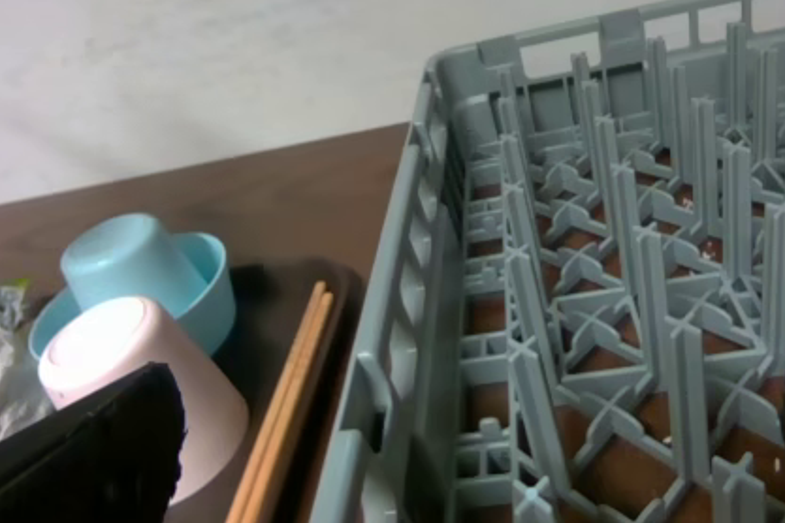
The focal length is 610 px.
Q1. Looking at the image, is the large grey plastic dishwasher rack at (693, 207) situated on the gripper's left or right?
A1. right

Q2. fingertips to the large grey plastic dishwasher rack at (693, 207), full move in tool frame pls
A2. right: 137mm, down: 94mm, forward: 268mm

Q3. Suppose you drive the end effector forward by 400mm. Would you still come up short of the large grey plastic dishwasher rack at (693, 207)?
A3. nope

